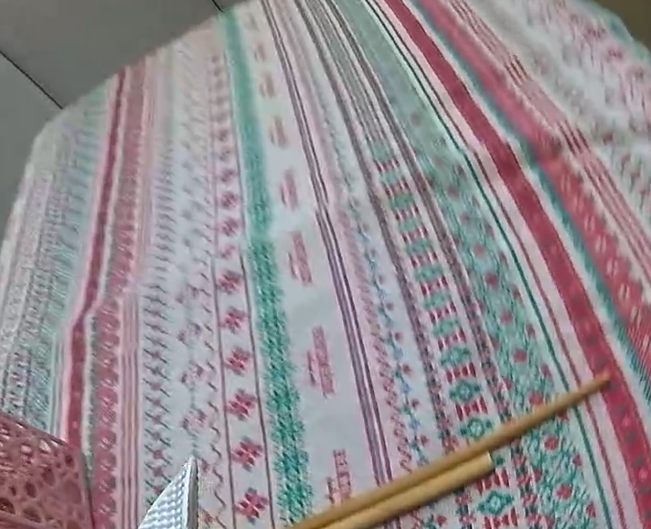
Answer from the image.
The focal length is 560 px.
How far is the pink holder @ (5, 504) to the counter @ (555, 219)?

32.9 centimetres.

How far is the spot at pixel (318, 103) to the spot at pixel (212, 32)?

25.0 centimetres.

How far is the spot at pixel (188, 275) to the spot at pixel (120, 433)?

11.5 centimetres.

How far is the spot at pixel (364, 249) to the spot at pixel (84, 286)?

24.0 centimetres.

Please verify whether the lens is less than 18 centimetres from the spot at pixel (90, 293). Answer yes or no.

No.

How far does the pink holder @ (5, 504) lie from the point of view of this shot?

23.4 centimetres.

